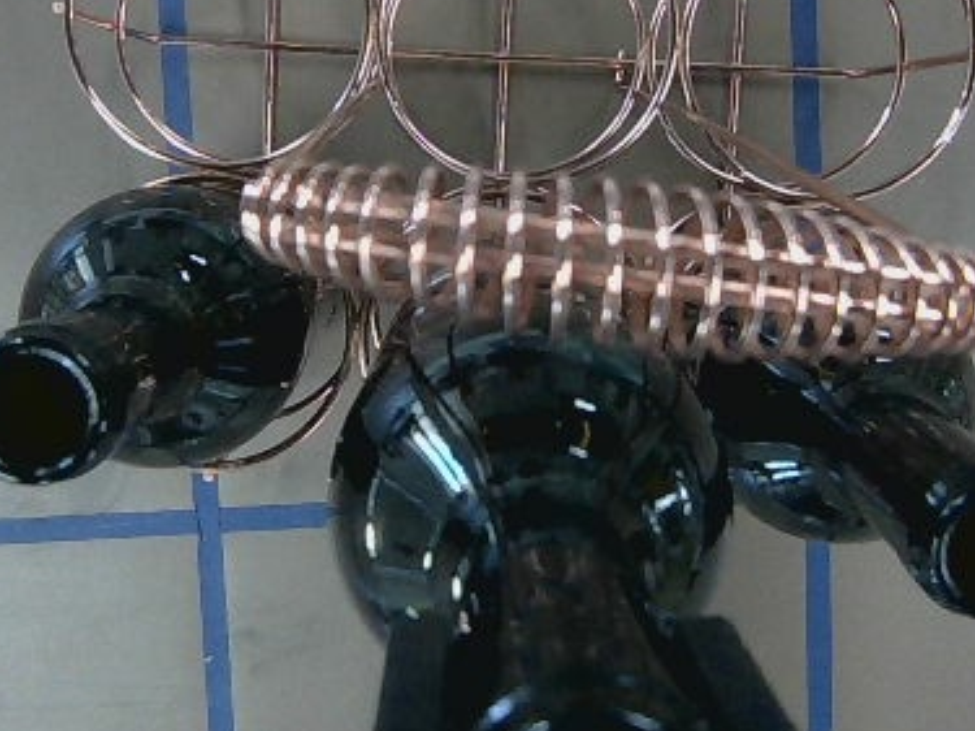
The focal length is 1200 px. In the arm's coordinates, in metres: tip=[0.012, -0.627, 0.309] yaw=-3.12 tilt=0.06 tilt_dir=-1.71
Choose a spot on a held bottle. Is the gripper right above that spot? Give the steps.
Held bottle: pixel (534, 487)
Spot straight below the gripper: (500, 373)
Gap right in the picture ≈ -0.003 m
Gap up in the picture ≈ 0.022 m (measured parallel to the ground, though from here the point appears below the landing spot)
Picture right, in the arm's axes = (cos(yaw), sin(yaw)) = (cos(-3.12), sin(-3.12)) = (-1.000, -0.022)
Picture up, in the arm's axes = (-sin(yaw), cos(yaw)) = (0.022, -1.000)
Move = gap right × picture right + gap up × picture up = -0.003 × (-1.000, -0.022) + 0.022 × (0.022, -1.000) = (0.003, -0.022) m
New position = tip + move = (0.012, -0.627) + (0.003, -0.022) = (0.015, -0.649) m
Distance to move = √(0.003² + (-0.022)²) = 0.022 m
Lined up (within 0.02 m)? 0.022 ≥ 0.02, so no
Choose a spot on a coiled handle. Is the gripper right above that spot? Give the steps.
Coiled handle: pixel (679, 264)
Spot straight below the gripper: (500, 373)
Gap right in the picture ≈ 0.012 m
Gap up in the picture ≈ 0.058 m
Picture right, in the arm's axes = (cos(yaw), sin(yaw)) = (cos(-3.12), sin(-3.12)) = (-1.000, -0.022)
Picture up, in the arm's axes = (-sin(yaw), cos(yaw)) = (0.022, -1.000)
Move = gap right × picture right + gap up × picture up = 0.012 × (-1.000, -0.022) + 0.058 × (0.022, -1.000) = (-0.011, -0.058) m
New position = tip + move = (0.012, -0.627) + (-0.011, -0.058) = (0.001, -0.685) m
Distance to move = √((-0.011)² + (-0.058)²) = 0.059 m
Lined up (within 0.02 m)? 0.059 ≥ 0.02, so no
